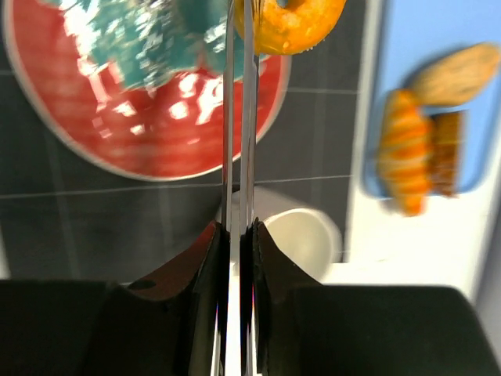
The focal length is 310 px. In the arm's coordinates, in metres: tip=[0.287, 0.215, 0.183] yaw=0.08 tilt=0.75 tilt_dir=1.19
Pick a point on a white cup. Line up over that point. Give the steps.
White cup: at (304, 235)
Going straight down, the gripper lands at: (184, 177)
Error right in the picture ≈ 0.092 m
Error up in the picture ≈ -0.049 m
Picture right, in the arm's axes = (cos(yaw), sin(yaw)) = (cos(0.08), sin(0.08)) = (0.997, 0.080)
Picture up, in the arm's axes = (-sin(yaw), cos(yaw)) = (-0.080, 0.997)
Move = error right · picture right + error up · picture up = 0.092 · (0.997, 0.080) + (-0.049) · (-0.080, 0.997) = (0.096, -0.041) m
New position = tip + move = (0.287, 0.215) + (0.096, -0.041) = (0.383, 0.174) m
Length of the move = √(0.096² + (-0.041)²) = 0.104 m
Lined up to begin with (within 0.02 m)? 0.104 ≥ 0.02, so no
